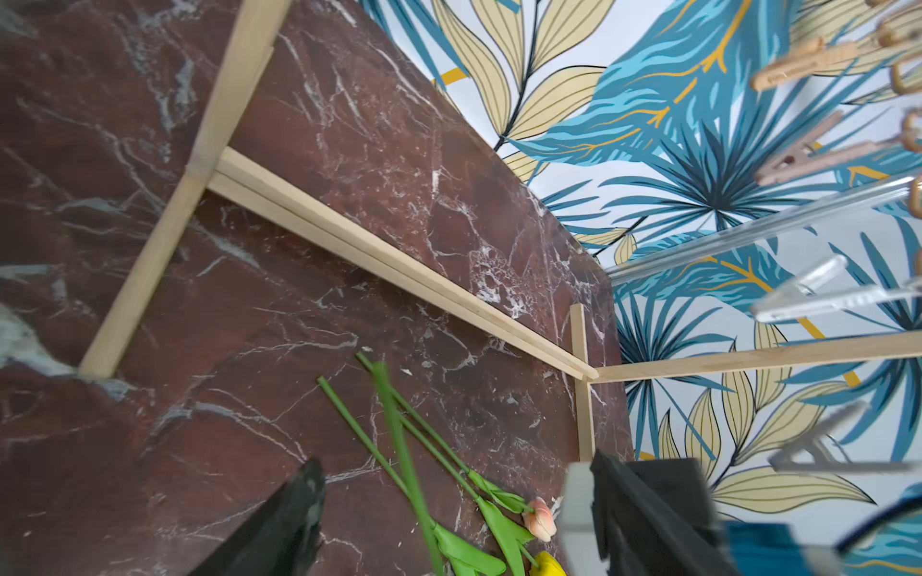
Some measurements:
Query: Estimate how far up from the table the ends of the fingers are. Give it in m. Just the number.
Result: 0.199
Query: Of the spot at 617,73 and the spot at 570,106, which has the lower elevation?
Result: spot at 570,106
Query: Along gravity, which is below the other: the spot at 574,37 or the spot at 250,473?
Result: spot at 250,473
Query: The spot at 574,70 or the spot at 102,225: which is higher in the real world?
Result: spot at 574,70
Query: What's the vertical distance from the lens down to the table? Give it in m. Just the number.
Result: 0.273
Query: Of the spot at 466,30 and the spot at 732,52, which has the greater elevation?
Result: spot at 732,52
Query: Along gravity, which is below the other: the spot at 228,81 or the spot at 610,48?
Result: spot at 228,81
